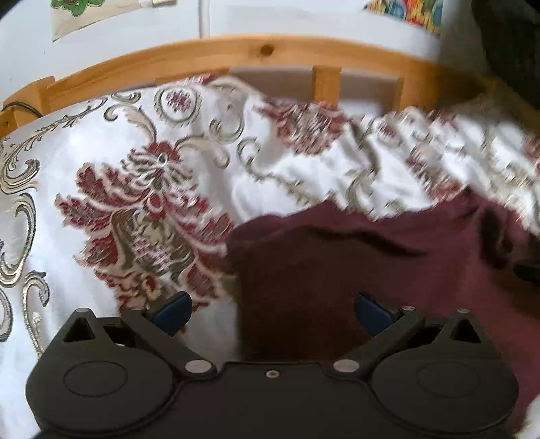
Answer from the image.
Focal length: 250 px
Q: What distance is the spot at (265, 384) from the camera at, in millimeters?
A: It's 54 millimeters away.
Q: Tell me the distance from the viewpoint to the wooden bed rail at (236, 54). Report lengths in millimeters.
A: It's roughly 313 millimeters from the lens.
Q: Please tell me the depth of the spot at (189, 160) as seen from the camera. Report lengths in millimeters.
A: The spot at (189, 160) sits about 252 millimeters away.
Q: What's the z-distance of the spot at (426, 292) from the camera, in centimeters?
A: Close to 18.7 centimeters.
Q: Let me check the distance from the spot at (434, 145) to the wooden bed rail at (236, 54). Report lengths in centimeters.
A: About 35.4 centimeters apart.
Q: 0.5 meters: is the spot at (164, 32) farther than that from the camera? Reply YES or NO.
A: NO
